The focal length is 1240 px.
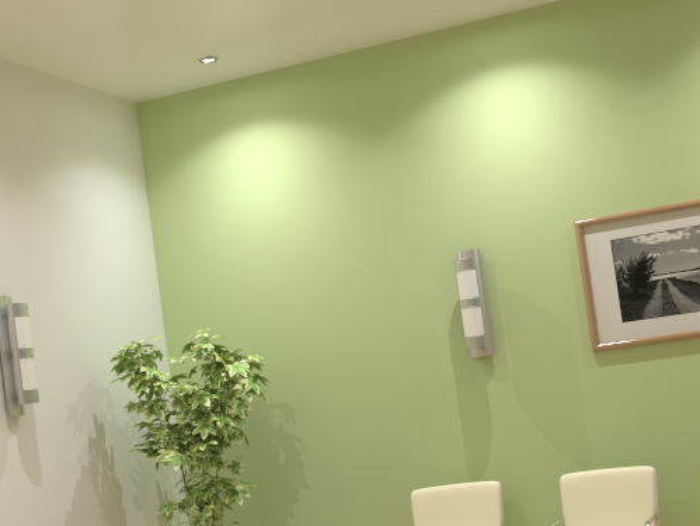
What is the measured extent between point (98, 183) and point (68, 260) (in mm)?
612

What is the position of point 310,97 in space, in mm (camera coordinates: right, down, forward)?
(-225, -942, 7177)

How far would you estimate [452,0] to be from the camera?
644cm

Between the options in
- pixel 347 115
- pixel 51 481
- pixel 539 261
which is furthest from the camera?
pixel 347 115

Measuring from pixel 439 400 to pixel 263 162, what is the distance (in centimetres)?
173

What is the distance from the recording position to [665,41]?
647 centimetres

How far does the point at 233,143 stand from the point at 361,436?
1872 millimetres

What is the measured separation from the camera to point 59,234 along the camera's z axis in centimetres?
658

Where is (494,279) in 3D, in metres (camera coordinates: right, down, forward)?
(0.78, 0.09, 6.73)

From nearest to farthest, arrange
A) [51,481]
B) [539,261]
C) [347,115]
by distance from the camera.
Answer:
[51,481]
[539,261]
[347,115]

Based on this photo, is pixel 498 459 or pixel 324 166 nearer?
pixel 498 459

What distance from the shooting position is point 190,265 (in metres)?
7.40

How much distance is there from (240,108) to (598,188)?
7.06ft

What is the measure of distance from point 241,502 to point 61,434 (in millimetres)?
1012

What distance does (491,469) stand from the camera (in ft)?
21.9

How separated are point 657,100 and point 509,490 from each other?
2.19 metres

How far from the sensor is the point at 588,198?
259 inches

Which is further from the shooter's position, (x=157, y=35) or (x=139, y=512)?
(x=139, y=512)

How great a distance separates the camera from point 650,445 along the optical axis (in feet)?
20.9

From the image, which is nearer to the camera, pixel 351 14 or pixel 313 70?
pixel 351 14

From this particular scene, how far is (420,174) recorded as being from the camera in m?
6.91

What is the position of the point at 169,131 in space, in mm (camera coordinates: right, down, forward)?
(-1082, -785, 7499)

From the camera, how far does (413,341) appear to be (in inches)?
271
